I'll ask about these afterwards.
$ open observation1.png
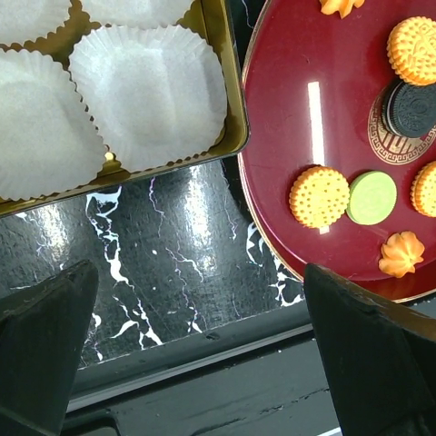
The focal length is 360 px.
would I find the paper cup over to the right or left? left
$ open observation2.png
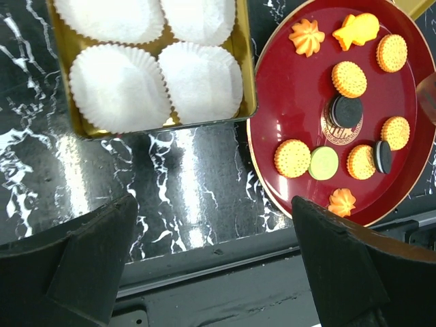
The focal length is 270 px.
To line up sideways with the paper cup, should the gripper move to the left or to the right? left
